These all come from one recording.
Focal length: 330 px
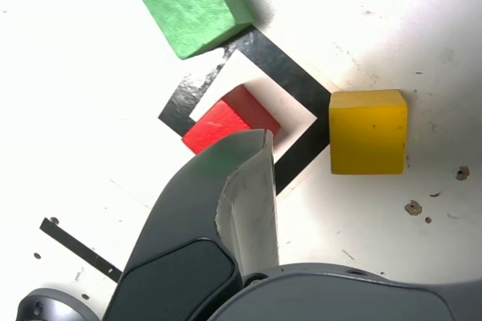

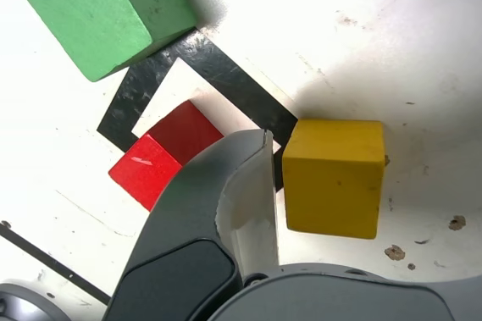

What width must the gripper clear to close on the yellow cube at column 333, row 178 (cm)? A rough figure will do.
Roughly 4 centimeters
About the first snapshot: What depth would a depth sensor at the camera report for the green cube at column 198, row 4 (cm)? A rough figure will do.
Roughly 17 centimeters
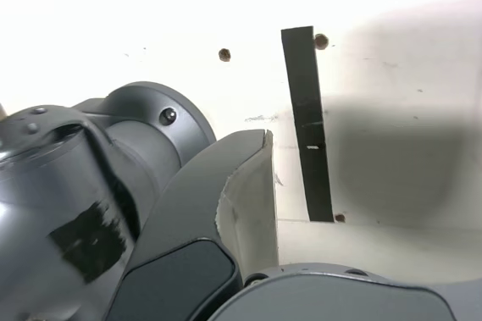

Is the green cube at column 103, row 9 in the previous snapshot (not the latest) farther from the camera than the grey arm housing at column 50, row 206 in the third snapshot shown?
No
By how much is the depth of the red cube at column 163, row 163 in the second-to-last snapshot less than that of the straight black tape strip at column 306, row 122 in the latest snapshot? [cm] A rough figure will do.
8 centimeters
